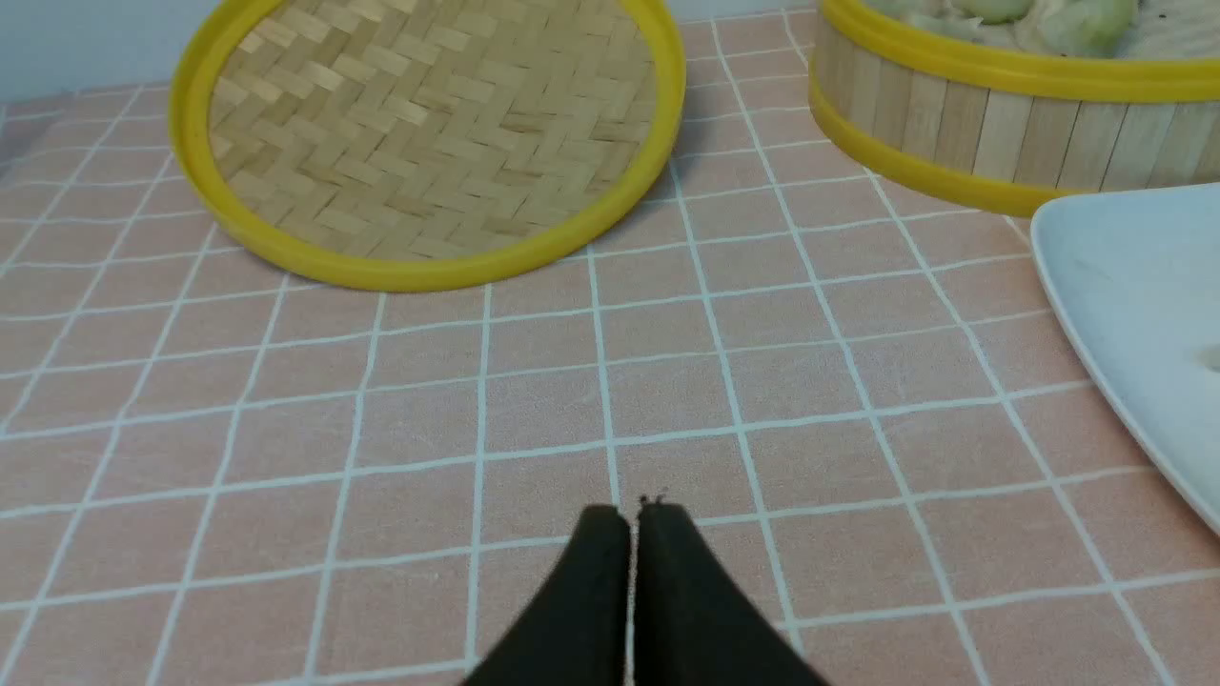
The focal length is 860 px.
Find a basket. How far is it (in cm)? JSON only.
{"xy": [1000, 130], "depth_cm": 37.6}
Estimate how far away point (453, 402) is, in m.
0.34
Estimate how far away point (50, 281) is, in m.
0.41
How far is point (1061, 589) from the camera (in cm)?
25.8
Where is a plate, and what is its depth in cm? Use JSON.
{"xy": [1135, 315], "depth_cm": 33.4}
